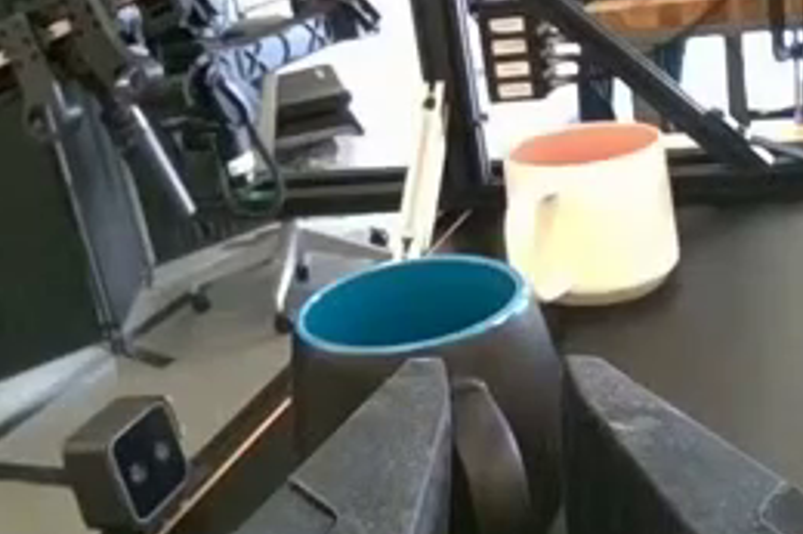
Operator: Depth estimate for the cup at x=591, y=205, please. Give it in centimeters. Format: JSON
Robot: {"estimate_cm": 51.6}
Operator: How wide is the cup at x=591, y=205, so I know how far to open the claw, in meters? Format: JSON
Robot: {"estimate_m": 0.088}
